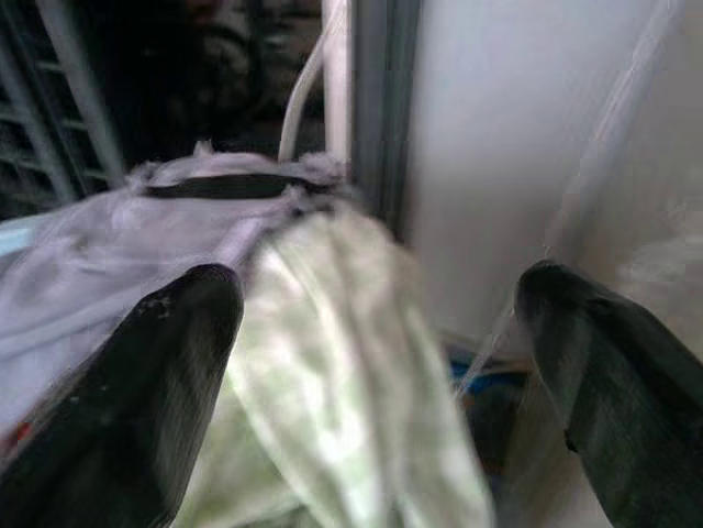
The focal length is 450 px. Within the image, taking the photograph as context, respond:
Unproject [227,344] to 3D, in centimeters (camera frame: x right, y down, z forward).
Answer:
(-2.7, 1.8, 9.6)

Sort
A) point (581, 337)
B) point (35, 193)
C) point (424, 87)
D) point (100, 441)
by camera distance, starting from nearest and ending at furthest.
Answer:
point (100, 441), point (581, 337), point (424, 87), point (35, 193)

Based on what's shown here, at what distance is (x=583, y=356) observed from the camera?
0.077 metres

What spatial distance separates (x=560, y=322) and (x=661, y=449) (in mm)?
27

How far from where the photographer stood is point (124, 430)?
2.25 inches

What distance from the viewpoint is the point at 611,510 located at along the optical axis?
0.074m

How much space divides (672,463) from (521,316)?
5.0 centimetres

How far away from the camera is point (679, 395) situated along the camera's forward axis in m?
0.060

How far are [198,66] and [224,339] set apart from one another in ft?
3.034

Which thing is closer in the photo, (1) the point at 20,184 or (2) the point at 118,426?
(2) the point at 118,426

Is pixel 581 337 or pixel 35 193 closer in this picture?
pixel 581 337

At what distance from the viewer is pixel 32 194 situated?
0.956 m

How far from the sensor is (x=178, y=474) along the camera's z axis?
0.240ft

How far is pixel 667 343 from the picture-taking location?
0.067 meters

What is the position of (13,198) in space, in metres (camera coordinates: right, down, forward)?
(-0.762, -0.143, 0.991)

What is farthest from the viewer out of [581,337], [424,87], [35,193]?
[35,193]

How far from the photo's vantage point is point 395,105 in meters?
0.627

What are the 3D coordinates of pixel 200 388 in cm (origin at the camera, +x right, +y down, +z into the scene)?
(-2.7, 2.2, 7.8)

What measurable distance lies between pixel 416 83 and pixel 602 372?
0.608m

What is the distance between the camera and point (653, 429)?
6.2cm

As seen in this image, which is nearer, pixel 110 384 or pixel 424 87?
pixel 110 384

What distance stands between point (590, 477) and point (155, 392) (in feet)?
0.248
